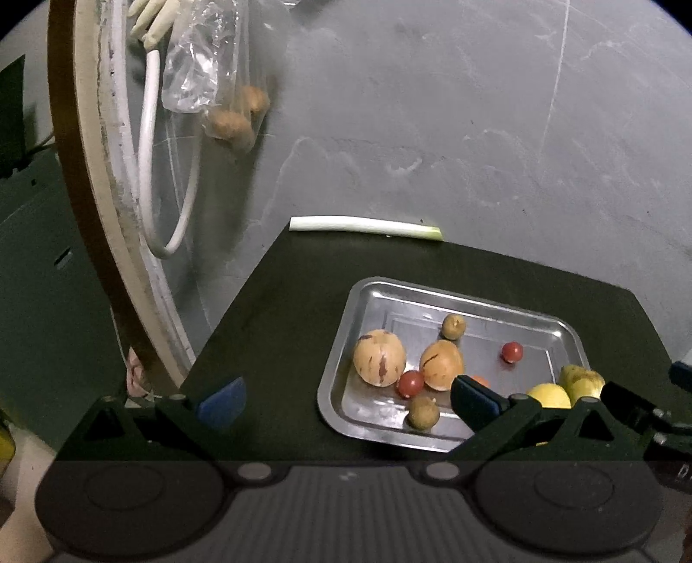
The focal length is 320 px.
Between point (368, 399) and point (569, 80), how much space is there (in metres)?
0.493

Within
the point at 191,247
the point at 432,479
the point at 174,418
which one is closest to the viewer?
the point at 432,479

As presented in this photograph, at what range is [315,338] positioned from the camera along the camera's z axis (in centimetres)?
32.8

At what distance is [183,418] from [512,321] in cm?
38.0

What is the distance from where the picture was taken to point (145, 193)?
0.304 meters

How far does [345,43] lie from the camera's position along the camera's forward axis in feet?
1.092

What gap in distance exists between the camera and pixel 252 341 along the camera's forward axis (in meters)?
0.316

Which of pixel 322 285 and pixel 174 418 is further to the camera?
pixel 322 285

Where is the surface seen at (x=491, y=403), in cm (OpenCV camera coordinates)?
(5.0, 3.7, 10.2)

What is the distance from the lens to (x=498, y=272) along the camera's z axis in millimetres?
452

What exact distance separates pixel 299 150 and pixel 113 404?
0.453m

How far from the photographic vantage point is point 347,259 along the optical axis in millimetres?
437

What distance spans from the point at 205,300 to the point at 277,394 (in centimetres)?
51.9

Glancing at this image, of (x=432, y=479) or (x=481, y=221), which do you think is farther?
(x=481, y=221)

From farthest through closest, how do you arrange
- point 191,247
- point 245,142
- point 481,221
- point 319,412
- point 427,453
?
point 191,247, point 481,221, point 245,142, point 319,412, point 427,453

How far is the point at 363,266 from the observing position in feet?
1.408

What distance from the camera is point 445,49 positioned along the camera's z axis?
31.6cm

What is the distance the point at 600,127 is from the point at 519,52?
168 millimetres

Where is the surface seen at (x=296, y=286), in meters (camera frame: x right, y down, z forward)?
(-0.066, -0.015, 0.388)

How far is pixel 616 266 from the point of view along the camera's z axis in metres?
0.453

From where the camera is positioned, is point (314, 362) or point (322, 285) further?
point (322, 285)

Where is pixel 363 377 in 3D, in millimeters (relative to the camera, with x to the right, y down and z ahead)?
(11, 70, 282)

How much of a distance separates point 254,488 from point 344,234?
0.456 m
